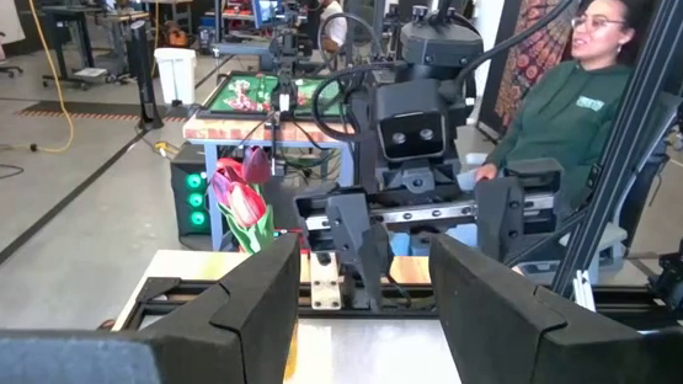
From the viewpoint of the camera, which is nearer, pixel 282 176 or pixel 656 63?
pixel 656 63

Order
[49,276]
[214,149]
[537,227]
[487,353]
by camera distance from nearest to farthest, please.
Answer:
1. [487,353]
2. [537,227]
3. [214,149]
4. [49,276]

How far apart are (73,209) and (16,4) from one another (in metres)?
4.089

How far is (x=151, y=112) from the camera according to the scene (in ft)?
12.891

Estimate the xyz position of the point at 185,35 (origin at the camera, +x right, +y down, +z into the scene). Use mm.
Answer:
(-1944, -1951, 4862)

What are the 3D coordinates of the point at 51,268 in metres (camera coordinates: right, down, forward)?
(-1.496, 0.396, 2.010)

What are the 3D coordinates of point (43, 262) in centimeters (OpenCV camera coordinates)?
(-156.1, 37.1, 204.4)

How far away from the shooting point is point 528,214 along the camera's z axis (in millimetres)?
278

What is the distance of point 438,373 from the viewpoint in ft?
1.969

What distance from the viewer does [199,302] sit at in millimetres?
66

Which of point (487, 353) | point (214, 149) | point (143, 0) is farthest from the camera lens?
point (143, 0)

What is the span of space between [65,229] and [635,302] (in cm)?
268.1

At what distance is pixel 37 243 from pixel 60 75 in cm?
350.3

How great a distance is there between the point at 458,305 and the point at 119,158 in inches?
144.24

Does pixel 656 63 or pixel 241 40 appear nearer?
pixel 656 63

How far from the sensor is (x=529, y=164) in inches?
10.27

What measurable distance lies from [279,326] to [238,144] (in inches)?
62.61

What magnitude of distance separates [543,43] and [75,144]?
13.234 feet

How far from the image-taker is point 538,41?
3296 mm

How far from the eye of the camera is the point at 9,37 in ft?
15.766

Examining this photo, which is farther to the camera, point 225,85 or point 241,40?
point 241,40

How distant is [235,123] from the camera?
163.6 centimetres

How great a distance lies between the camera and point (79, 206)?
2552mm
